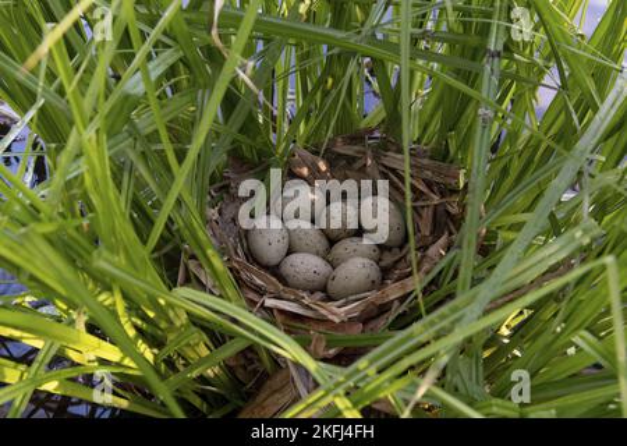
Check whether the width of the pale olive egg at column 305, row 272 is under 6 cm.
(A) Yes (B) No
A
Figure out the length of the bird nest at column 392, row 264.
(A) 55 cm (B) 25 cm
B
